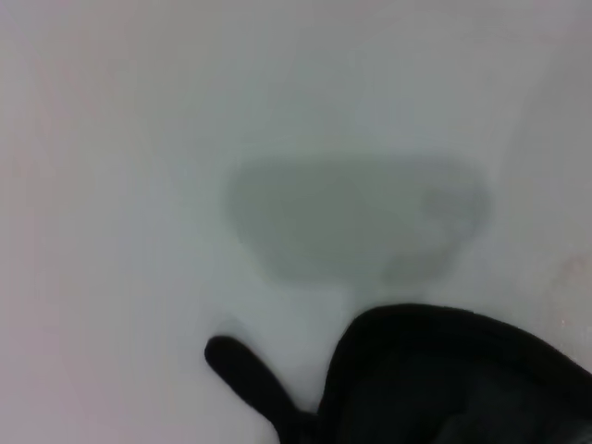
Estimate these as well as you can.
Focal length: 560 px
### depth from camera for the spot at pixel (355, 117)
A: 18 cm B: 35 cm C: 25 cm
C

### depth from camera for the spot at pixel (385, 162)
A: 25 cm B: 119 cm C: 54 cm D: 260 cm
A

### depth from camera for the spot at pixel (64, 143)
A: 28 cm B: 15 cm
A

